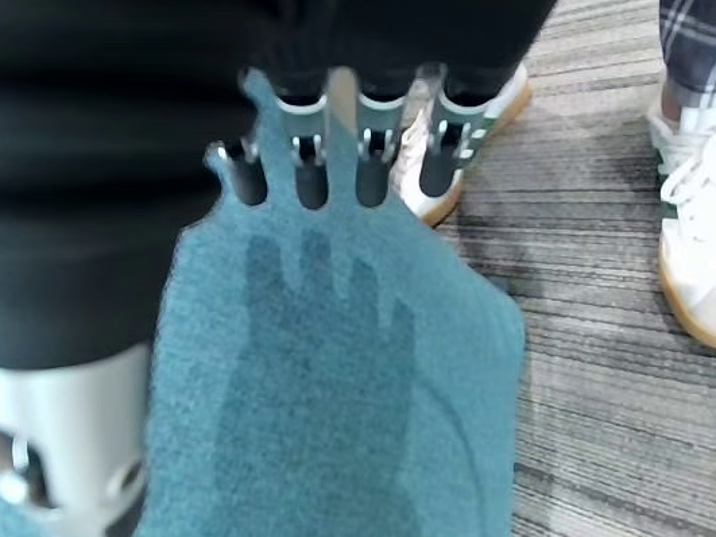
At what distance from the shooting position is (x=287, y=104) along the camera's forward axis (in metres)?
0.119

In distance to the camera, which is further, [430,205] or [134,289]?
[430,205]

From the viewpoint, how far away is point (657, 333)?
1.164 feet

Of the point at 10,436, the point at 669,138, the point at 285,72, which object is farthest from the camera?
the point at 669,138

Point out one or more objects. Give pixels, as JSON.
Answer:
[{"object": "cushion", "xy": [339, 396]}]

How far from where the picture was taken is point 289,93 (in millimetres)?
109

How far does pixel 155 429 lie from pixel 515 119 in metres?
0.530

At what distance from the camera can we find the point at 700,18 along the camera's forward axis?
27.1 centimetres

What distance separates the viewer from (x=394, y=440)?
179 millimetres

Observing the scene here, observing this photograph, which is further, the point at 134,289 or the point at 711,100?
the point at 711,100

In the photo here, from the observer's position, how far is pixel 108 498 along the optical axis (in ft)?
0.233

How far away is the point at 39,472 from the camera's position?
6.3cm

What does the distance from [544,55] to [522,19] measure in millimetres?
569

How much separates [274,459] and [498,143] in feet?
1.580

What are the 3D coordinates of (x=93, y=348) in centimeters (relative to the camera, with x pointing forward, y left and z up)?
(6.1, 3.8, -1.2)

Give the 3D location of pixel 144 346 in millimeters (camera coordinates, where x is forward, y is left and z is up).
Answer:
(69, 35, -13)

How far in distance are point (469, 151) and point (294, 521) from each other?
5.31 inches

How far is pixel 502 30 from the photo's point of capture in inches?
2.92
